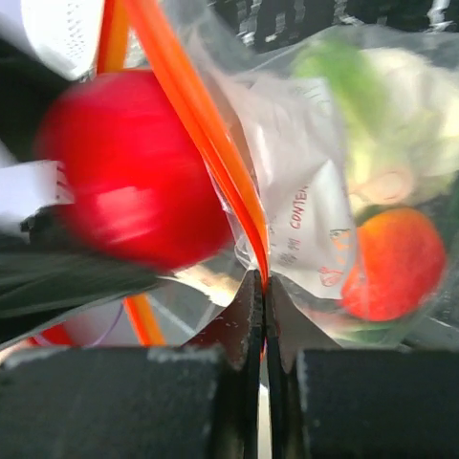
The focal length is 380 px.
check: width of the red round fruit at (146, 206) < 0.086 meters? (yes/no)
yes
Need the red round fruit at (146, 206)'s length. (Unit: m) Digits only.
0.069
In this picture, how far from the camera is the orange zip strip at (223, 171) (m)? Digits only.
0.114
Not the pixel distance, the real one: how far is the red round fruit at (146, 206) from the orange zip strip at (223, 171) (m)? Digits only.
0.026
